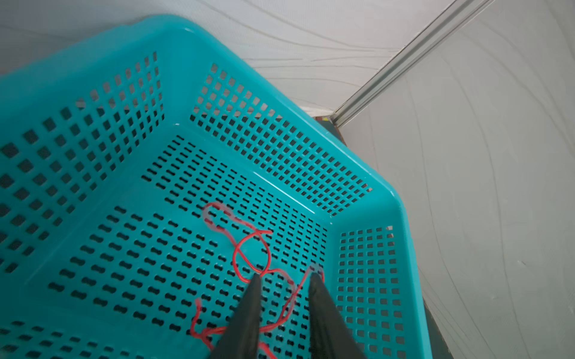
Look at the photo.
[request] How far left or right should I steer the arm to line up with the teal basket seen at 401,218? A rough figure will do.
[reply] Right 6 inches.
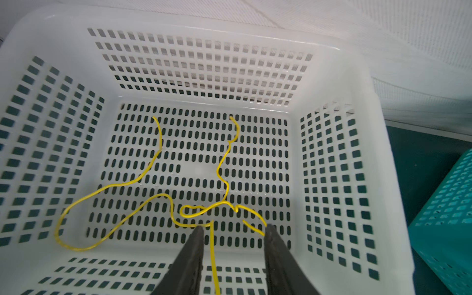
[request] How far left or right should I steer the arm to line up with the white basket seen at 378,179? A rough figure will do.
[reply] Right 5 inches.
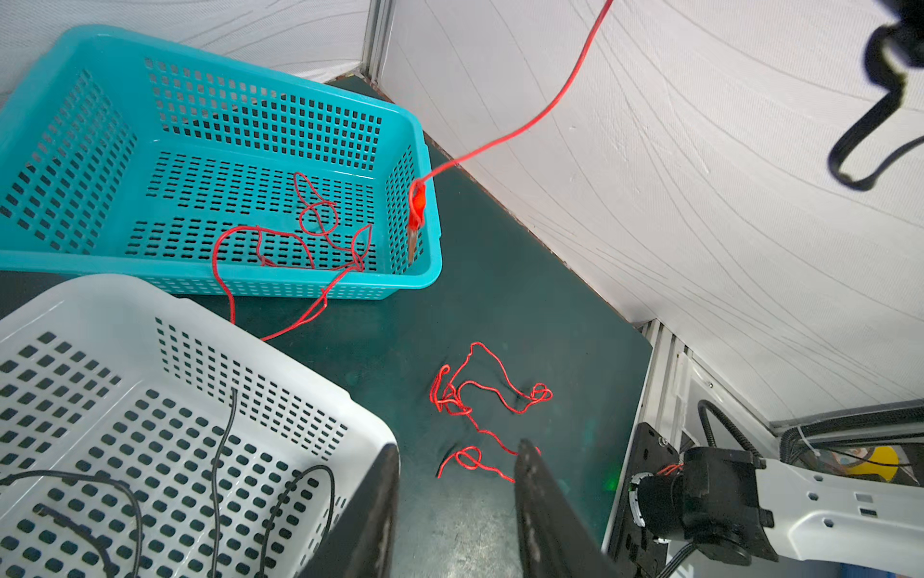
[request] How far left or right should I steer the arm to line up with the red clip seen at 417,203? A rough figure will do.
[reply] Left 2 inches.
